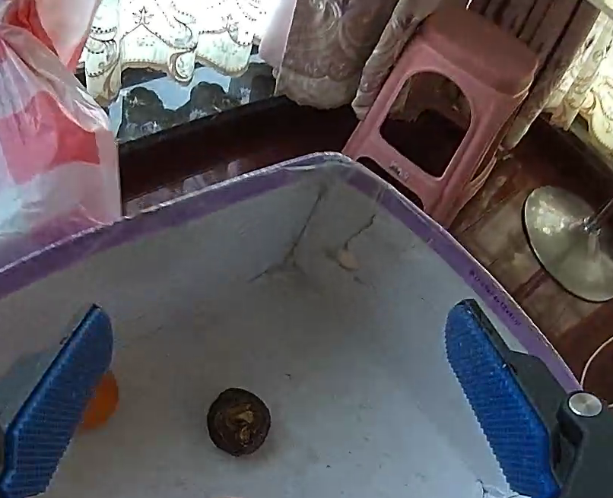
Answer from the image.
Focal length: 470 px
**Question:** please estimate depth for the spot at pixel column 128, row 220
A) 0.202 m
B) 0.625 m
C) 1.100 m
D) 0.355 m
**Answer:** A) 0.202 m

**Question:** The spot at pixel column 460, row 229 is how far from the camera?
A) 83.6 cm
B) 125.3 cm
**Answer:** B) 125.3 cm

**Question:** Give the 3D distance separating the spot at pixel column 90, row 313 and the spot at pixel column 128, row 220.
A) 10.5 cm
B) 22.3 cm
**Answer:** A) 10.5 cm

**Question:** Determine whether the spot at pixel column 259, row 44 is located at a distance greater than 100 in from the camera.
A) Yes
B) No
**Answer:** B) No

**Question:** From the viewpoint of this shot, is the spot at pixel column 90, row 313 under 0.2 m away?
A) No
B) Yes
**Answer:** B) Yes

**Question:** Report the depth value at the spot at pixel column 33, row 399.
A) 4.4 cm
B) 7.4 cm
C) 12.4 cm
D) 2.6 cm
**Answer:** B) 7.4 cm

